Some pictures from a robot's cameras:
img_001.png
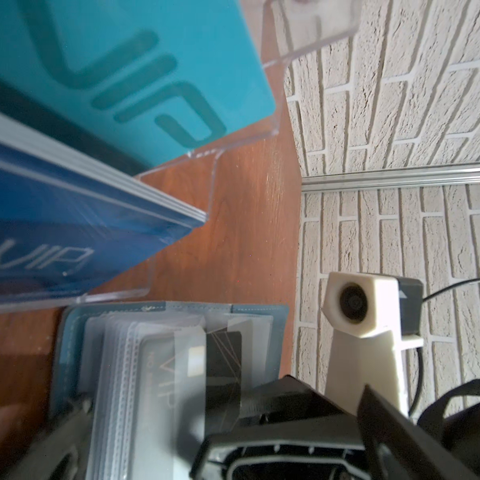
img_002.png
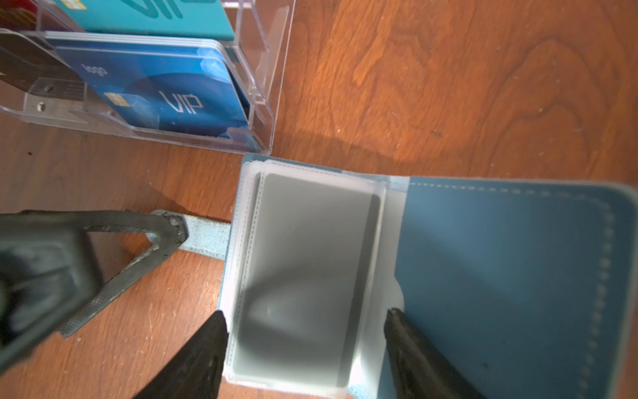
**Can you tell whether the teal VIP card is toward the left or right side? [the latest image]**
left

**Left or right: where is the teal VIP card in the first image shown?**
left

